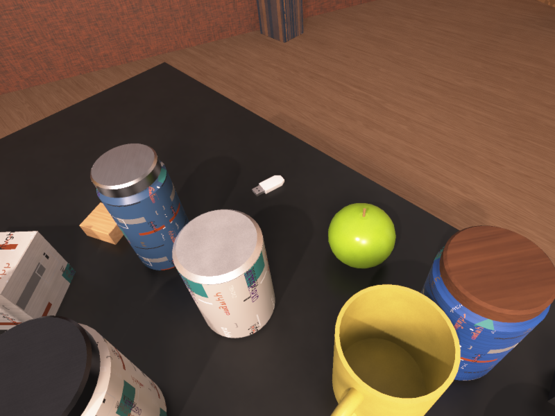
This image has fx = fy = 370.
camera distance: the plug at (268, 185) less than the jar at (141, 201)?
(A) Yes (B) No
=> (B)
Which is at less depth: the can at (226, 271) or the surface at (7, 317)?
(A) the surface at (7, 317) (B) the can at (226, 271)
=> (B)
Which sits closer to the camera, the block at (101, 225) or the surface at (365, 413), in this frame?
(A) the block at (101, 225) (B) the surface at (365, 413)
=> (B)
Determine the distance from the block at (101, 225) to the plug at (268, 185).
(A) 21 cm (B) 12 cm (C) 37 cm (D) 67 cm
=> (A)
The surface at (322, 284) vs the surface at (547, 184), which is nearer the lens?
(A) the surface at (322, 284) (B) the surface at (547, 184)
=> (A)
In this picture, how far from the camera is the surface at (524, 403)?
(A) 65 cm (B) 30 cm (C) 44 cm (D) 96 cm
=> (B)
